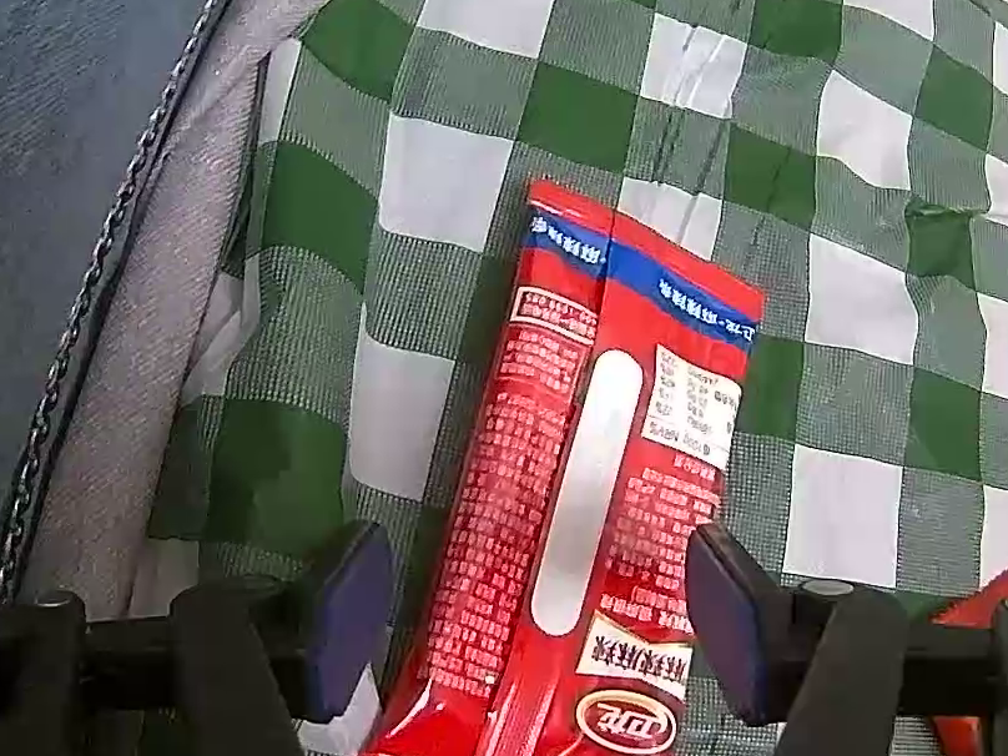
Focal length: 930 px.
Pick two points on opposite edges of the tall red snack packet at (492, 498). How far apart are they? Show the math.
True size ≈ 1.8 cm
Opposite edges: (458, 488), (546, 515)
Size in pixels = √((546 − 458)² + (515 − 488)²) = 92 px
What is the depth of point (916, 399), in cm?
23.2
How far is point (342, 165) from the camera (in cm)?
19.7
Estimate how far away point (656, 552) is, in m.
0.183
